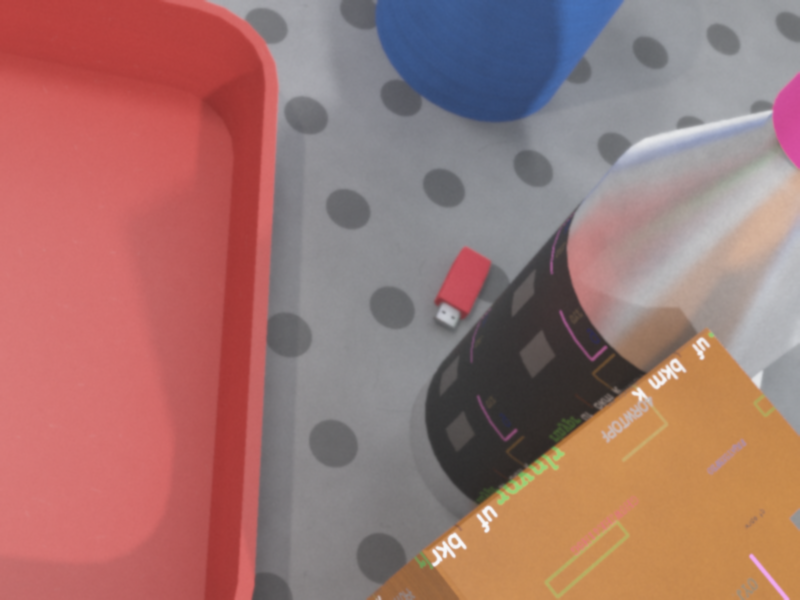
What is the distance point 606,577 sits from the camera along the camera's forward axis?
0.284 m

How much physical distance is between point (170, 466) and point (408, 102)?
174 mm

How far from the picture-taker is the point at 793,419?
51.7 cm

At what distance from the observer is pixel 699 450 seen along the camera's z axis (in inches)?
12.03

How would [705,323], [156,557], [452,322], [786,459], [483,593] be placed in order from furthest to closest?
[452,322] → [156,557] → [705,323] → [786,459] → [483,593]

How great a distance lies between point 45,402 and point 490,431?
13.3cm

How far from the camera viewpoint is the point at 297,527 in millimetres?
433

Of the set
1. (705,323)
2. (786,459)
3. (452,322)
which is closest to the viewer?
(786,459)

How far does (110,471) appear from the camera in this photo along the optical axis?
418 mm

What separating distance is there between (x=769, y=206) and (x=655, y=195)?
1.14 inches

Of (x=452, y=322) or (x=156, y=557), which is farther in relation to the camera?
(x=452, y=322)

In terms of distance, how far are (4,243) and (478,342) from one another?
15.2 cm

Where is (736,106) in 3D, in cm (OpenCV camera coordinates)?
(13.8, -8.0, 58.1)

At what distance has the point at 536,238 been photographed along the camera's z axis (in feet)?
1.690

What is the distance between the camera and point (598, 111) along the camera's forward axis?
0.554 meters

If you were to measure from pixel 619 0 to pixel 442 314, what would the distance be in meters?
0.124

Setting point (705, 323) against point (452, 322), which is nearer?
point (705, 323)

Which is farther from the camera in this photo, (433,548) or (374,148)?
(374,148)

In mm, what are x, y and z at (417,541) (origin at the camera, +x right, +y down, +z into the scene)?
(6, 76, 445)

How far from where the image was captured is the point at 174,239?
0.461m

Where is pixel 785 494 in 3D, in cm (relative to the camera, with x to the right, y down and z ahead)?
(8.4, 4.2, 30.8)

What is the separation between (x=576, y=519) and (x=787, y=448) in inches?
2.28

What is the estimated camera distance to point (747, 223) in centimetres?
32.0
